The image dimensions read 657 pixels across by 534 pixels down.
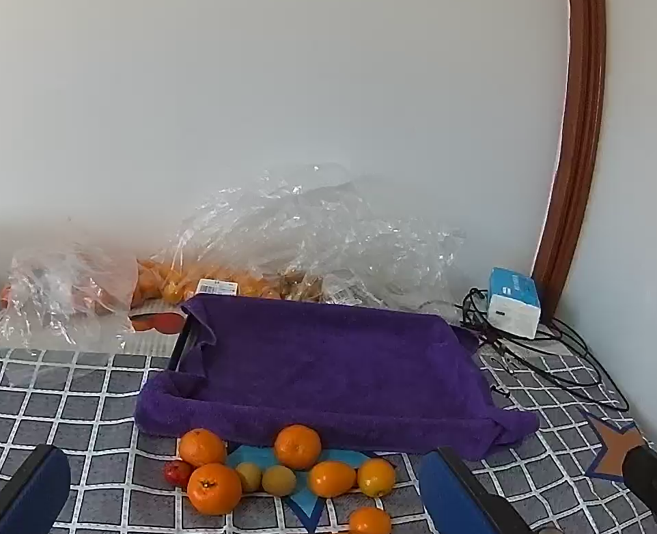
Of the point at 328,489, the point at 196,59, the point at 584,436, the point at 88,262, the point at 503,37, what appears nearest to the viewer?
the point at 328,489

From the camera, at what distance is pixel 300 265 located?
623 millimetres

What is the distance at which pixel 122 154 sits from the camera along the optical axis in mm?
561

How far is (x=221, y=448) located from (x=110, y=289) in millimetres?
270

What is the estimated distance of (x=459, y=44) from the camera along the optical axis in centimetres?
61.3

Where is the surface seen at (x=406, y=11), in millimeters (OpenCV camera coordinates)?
(143, -408, 576)

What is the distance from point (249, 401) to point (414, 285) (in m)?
0.355

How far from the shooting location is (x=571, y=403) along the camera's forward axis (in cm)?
47.9

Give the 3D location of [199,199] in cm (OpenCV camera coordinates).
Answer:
(-19.1, -10.6, 61.4)

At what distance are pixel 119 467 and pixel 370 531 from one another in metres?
0.213

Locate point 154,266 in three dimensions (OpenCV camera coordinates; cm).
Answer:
(-25.1, -0.4, 57.7)

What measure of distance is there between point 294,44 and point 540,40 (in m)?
0.467

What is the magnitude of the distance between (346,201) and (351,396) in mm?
322

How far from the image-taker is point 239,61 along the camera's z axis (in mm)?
554

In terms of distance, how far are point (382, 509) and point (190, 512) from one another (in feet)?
0.524

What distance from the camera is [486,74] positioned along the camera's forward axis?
25.30 inches

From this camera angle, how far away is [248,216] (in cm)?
59.7

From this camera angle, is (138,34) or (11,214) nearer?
(138,34)

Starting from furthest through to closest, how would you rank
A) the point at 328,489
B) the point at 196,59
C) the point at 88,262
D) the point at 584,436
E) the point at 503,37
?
the point at 503,37 → the point at 196,59 → the point at 88,262 → the point at 584,436 → the point at 328,489

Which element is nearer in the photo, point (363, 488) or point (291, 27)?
point (363, 488)

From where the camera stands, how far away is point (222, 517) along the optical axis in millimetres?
274

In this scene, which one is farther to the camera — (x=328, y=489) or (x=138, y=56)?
(x=138, y=56)

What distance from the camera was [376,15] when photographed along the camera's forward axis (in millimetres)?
570
